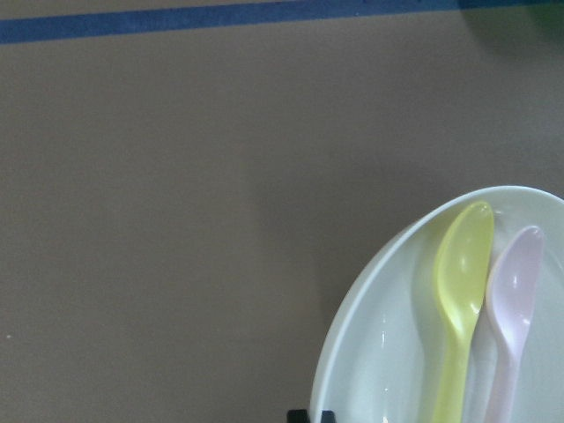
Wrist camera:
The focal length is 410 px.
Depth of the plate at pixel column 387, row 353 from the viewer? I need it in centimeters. around 17.5 cm
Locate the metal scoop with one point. There isn't a metal scoop in this view.
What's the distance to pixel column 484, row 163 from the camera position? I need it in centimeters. around 23.2 cm
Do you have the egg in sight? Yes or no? no
